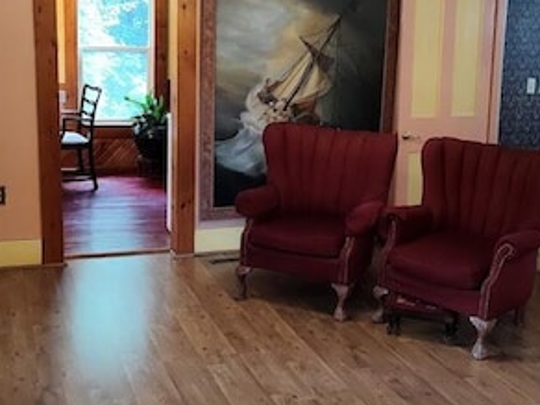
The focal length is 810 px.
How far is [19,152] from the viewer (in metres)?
5.08

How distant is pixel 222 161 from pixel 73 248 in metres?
1.20

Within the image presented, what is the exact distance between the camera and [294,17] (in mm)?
5443

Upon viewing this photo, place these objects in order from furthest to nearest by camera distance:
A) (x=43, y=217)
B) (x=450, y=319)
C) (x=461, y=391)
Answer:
(x=43, y=217), (x=450, y=319), (x=461, y=391)

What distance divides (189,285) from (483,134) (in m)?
2.45

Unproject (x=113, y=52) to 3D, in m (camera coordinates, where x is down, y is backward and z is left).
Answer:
(-1.50, -8.07, 1.56)

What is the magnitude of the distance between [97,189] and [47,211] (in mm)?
2210

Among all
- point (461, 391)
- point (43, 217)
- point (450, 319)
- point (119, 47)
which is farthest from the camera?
point (119, 47)

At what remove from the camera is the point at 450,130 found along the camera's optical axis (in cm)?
578

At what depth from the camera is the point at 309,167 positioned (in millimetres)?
5039

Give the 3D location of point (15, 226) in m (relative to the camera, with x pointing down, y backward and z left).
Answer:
(0.15, -5.17, 1.61)

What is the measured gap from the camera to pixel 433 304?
4.23 metres

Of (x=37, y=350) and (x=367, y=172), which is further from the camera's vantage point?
(x=367, y=172)

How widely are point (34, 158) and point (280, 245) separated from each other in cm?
170

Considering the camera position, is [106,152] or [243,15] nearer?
[243,15]

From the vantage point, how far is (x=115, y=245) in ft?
18.8

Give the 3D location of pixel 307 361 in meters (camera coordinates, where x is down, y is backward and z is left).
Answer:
(0.77, -3.96, -0.19)

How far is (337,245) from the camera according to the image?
14.9 feet

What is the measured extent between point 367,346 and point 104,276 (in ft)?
5.99

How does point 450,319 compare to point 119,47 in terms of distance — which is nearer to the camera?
point 450,319

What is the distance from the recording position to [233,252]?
5688 millimetres

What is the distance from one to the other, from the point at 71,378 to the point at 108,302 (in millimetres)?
988

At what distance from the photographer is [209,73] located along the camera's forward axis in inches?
211
